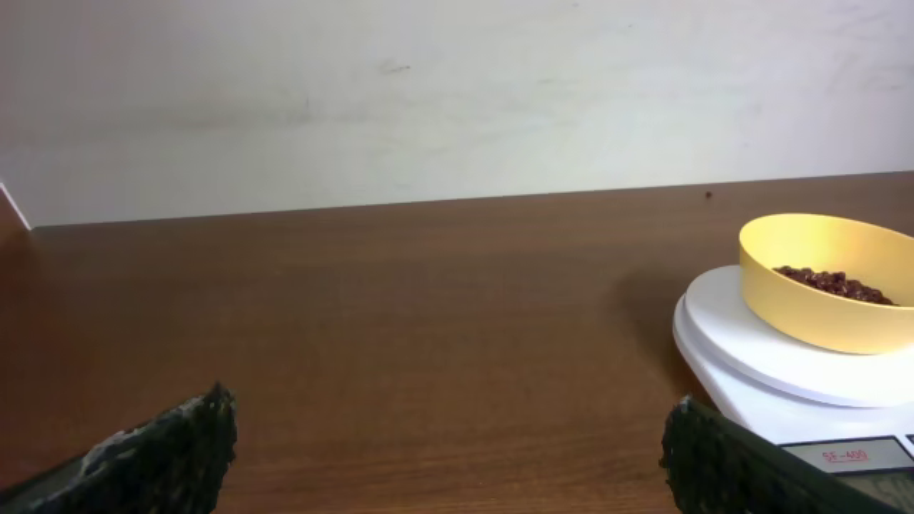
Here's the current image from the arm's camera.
fingertip-to-scale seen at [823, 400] distance = 27.8 centimeters
the small round pale-yellow plastic bowl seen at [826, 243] left/right of gripper = right
approach-axis distance from the gripper tips to the small round pale-yellow plastic bowl = 23.9 centimeters
